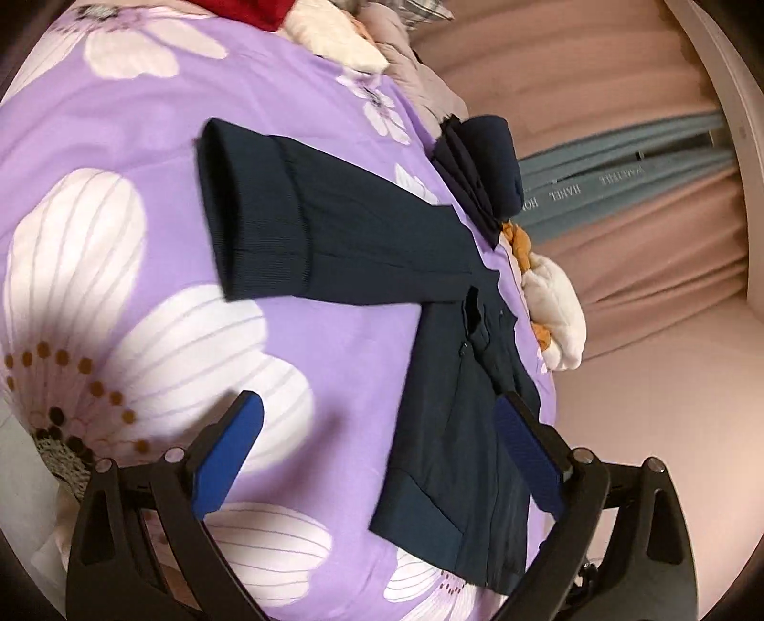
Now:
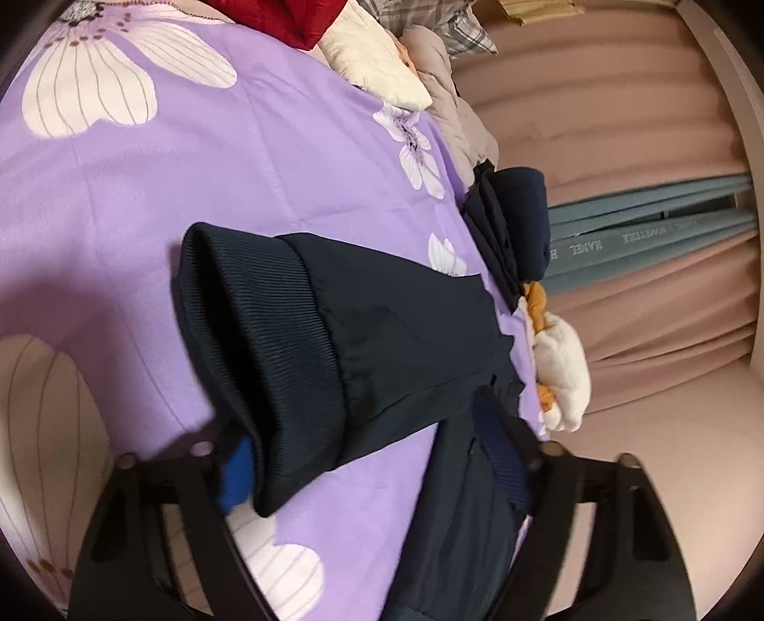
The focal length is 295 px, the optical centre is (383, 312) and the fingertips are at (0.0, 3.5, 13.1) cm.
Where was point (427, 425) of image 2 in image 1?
[406, 299]
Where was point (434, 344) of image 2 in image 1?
[404, 235]
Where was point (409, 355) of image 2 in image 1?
[379, 233]
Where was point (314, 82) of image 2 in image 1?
[284, 54]
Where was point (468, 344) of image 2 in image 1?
[442, 249]
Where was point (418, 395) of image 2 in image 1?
[389, 268]
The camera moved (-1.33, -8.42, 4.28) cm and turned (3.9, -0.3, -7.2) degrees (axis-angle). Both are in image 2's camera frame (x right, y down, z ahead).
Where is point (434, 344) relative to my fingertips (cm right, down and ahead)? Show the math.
Match in image 1: (404, 235)
Lens distortion: small
With the camera's turn undone = (404, 235) rotated by (-3.9, 0.3, 7.2) degrees = (413, 259)
Disparity in y = 259 - 344 = -85 px
Pixels from centre = 259 - 312 = -53 px
Depth = (focal length × move down - pixels from centre × move ahead) / disparity = (295 × (-8.42) - (-53) × 4.28) / (-85) = (-2483.9 - (-226.84)) / (-85) = -2257.06 / (-85) = 26.6 cm
Right of the camera = (x - centre x) × depth / focal length = (434 - 383) × 26.6 / 295 = 4.6 cm
Down from the camera = (y - centre y) × depth / focal length = (344 - 312) × 26.6 / 295 = 2.9 cm
From the fingertips = (right, down, depth) - fingertips = (4.6, 2.9, 26.6) - (0.0, 3.5, 13.1) = (4.6, -0.6, 13.5) cm
Between the fingers? no
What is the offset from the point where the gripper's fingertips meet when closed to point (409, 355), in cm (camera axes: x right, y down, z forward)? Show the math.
Match in image 1: (379, 233)
Lens distortion: small
With the camera's turn undone = (379, 233) rotated by (-3.9, 0.3, 7.2) degrees = (389, 254)
Disparity in y = 254 - 355 = -101 px
Pixels from centre = 254 - 312 = -58 px
Depth = (focal length × move down - pixels from centre × move ahead) / disparity = (295 × (-8.42) - (-58) × 4.28) / (-101) = (-2483.9 - (-248.24)) / (-101) = -2235.66 / (-101) = 22.1 cm
Right of the camera = (x - centre x) × depth / focal length = (409 - 383) × 22.1 / 295 = 1.9 cm
Down from the camera = (y - centre y) × depth / focal length = (355 - 312) × 22.1 / 295 = 3.2 cm
From the fingertips = (right, down, depth) - fingertips = (1.9, 3.2, 22.1) - (0.0, 3.5, 13.1) = (1.9, -0.3, 9.0) cm
Between the fingers? no
